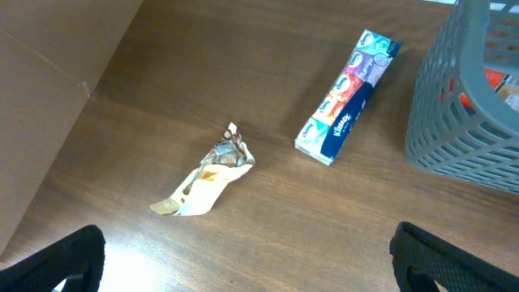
How far from the tips of my gripper is the basket seen at (462, 140) in inches? Digits only.
=> 12
